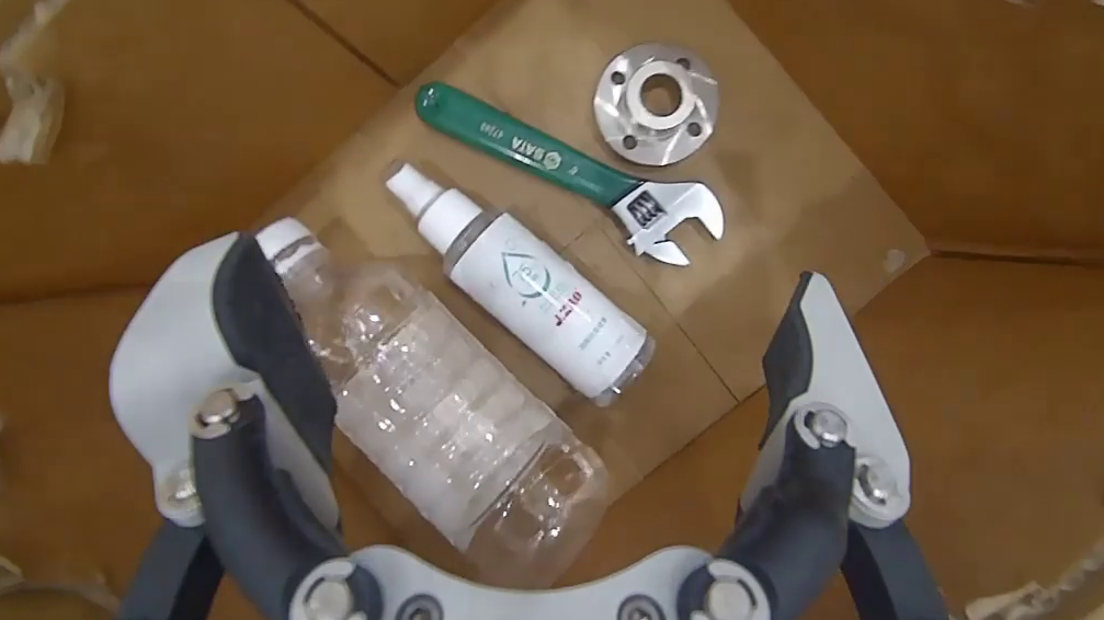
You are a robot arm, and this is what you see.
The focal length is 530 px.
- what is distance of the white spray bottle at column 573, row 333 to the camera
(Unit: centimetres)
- 22.1 centimetres
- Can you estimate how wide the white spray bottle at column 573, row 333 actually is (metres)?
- 0.039 metres
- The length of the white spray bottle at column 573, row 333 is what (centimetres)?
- 14.3 centimetres
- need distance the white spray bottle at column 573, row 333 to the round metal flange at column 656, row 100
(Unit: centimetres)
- 11.6 centimetres
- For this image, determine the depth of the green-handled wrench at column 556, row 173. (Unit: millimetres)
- 244 millimetres
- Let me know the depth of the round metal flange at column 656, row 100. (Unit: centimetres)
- 24.6 centimetres
